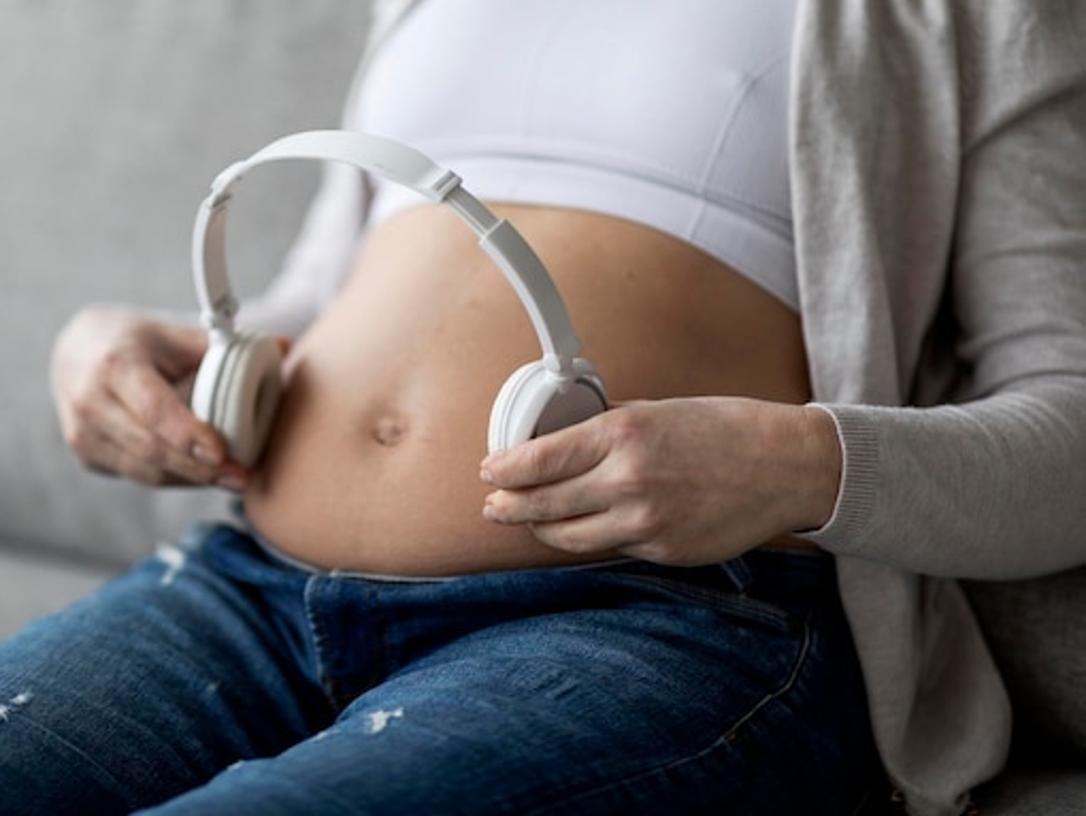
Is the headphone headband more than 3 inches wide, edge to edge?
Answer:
Yes.
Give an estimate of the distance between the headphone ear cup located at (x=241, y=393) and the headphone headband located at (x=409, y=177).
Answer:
Roughly 8.4 inches.
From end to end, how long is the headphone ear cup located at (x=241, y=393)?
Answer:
Roughly 2.5 inches.
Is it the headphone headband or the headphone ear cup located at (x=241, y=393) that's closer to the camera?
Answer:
The headphone headband.
